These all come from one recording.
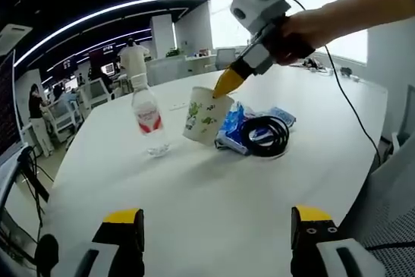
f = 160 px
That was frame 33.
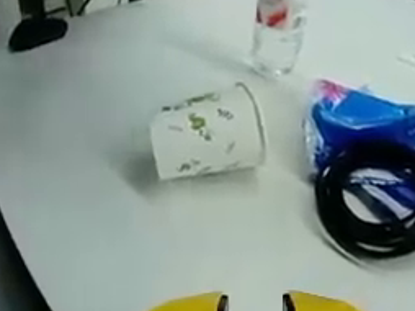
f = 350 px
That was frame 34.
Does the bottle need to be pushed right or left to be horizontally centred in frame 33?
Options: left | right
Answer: right
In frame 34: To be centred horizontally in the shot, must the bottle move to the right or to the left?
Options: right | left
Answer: left
